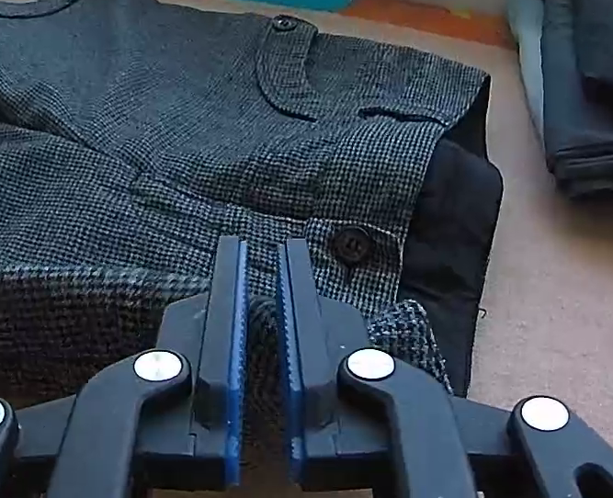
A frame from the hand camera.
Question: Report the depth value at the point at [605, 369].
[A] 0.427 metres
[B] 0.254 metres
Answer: [B]

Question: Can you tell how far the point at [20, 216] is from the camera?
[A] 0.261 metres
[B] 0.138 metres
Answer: [A]

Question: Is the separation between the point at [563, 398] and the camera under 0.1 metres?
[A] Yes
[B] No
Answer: [B]

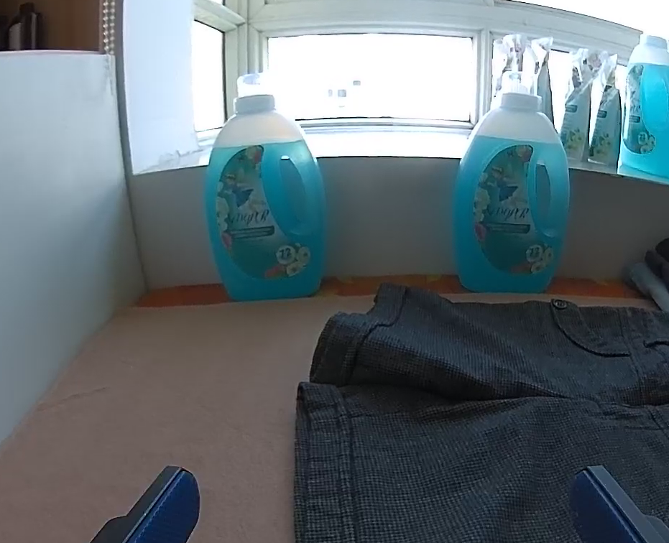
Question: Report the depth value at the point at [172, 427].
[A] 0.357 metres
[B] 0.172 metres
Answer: [A]

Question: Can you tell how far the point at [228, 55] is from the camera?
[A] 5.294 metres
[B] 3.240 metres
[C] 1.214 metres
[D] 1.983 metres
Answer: [C]

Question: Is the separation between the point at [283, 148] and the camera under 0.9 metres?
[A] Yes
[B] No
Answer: [A]

